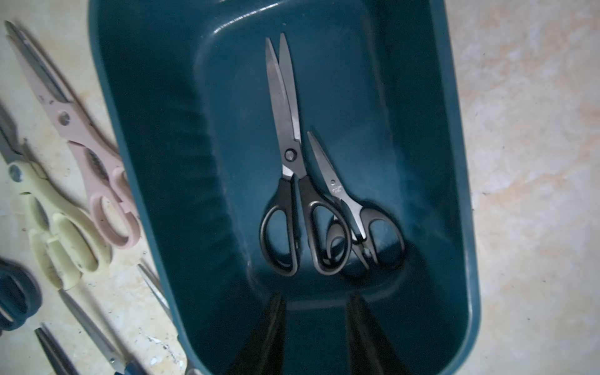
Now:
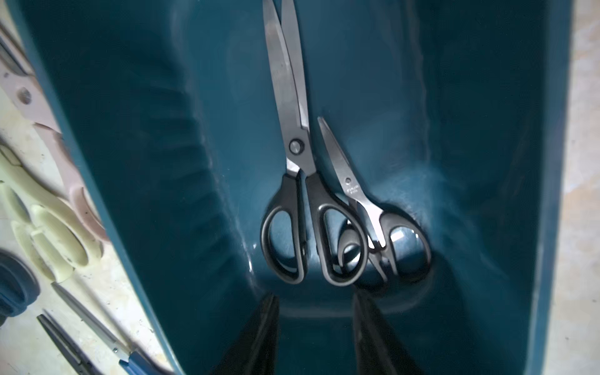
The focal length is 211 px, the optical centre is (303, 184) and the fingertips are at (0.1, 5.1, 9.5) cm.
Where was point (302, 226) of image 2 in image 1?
[295, 223]
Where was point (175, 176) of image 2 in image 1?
[190, 181]
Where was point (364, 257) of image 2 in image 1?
[348, 248]
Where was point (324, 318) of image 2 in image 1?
[316, 308]
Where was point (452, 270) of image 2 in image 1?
[422, 257]
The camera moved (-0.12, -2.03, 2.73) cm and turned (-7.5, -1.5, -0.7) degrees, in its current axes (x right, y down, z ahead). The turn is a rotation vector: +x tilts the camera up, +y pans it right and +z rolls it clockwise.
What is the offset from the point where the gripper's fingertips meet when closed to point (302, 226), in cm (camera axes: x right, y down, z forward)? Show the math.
Same point in image 1: (295, 223)
Lens distortion: small
Corrected for the turn = (295, 223) rotated by (7.5, 1.5, 0.7) degrees = (300, 195)
Parallax in y = 195 − 226 = -31 px
Pixels from centre = 195 − 184 = 11 px
Depth = (focal length × move down − pixels from centre × move ahead) / parallax = (211 × (-2.03) − 11 × 2.73) / (-31) = (-428.33 − 30.03) / (-31) = -458.36 / (-31) = 14.8 cm
Right of the camera ≈ -0.1 cm
Down from the camera ≈ 2.7 cm
From the fingertips = (right, down, depth) − fingertips = (-0.1, 2.7, 14.8) − (0.1, 5.1, 9.5) = (-0.2, -2.4, 5.3) cm
Between the fingers? no
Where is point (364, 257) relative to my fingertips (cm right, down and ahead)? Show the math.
Same point in image 1: (348, 248)
Lens distortion: small
Corrected for the turn = (348, 248) rotated by (7.5, 1.5, 0.7) degrees = (352, 220)
Parallax in y = 220 − 257 = -37 px
Pixels from centre = 220 − 184 = 36 px
Depth = (focal length × move down − pixels from centre × move ahead) / parallax = (211 × (-2.03) − 36 × 2.73) / (-37) = (-428.33 − 98.28) / (-37) = -526.61 / (-37) = 14.2 cm
Right of the camera ≈ 4.1 cm
Down from the camera ≈ 4.6 cm
From the fingertips = (right, down, depth) − fingertips = (4.1, 4.6, 14.2) − (0.1, 5.1, 9.5) = (4.0, -0.5, 4.7) cm
Between the fingers? no
